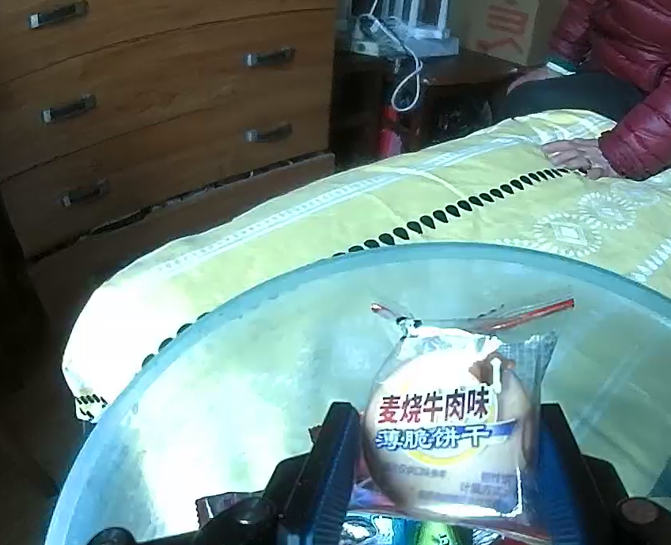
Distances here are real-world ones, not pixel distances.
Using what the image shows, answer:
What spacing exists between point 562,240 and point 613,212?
0.368ft

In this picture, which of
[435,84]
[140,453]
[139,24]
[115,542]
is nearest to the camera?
[115,542]

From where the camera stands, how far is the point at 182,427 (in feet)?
0.58

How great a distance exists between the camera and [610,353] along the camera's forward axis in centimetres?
21.7

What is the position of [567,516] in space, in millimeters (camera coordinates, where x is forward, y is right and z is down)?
(70, 39, 43)

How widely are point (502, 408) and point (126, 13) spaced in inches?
33.83

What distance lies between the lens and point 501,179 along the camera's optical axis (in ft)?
1.68

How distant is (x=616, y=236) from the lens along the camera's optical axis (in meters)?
0.46

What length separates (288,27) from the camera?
90.1 cm

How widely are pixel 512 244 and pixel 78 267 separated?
82.2 centimetres

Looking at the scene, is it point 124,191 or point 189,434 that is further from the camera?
point 124,191

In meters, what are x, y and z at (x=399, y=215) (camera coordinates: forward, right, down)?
(0.447, 0.059, -0.053)

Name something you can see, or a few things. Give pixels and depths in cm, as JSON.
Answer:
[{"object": "round biscuit packet", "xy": [452, 424], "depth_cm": 10.2}]

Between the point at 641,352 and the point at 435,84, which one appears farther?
the point at 435,84

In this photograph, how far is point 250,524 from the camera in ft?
0.23

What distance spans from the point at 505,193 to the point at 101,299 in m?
0.41

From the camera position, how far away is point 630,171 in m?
0.58

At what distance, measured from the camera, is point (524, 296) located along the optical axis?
0.22 meters
